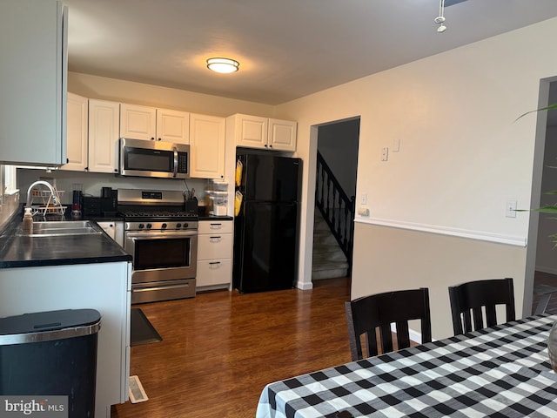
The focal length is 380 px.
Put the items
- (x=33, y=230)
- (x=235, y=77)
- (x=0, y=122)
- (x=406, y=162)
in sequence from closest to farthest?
(x=0, y=122) → (x=33, y=230) → (x=406, y=162) → (x=235, y=77)

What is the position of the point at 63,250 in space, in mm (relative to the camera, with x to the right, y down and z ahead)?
(-1168, 224, 2045)

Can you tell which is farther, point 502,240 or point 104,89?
point 104,89

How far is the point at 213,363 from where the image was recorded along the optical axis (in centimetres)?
272

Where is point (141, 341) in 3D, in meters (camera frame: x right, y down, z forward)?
(-1.11, 1.07, 3.05)

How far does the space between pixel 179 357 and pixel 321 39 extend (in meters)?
2.64

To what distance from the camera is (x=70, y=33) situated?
3.05 metres

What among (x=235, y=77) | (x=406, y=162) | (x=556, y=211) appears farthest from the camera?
(x=235, y=77)

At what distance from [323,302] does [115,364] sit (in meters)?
2.72

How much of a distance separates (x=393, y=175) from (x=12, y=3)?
298 centimetres

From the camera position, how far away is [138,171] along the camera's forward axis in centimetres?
420

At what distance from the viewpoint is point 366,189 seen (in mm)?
3812

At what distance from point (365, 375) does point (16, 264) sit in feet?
5.23

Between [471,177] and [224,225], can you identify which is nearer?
[471,177]

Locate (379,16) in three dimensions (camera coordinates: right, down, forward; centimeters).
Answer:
(66, -127, 249)

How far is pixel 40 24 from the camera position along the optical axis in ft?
6.10

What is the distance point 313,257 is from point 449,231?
108 inches

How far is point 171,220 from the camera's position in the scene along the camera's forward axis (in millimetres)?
4125

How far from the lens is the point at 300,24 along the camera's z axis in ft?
8.80

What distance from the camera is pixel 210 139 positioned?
4680 millimetres

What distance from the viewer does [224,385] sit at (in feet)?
7.98

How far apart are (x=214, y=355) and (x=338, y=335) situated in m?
1.11

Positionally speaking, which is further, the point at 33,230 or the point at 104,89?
the point at 104,89
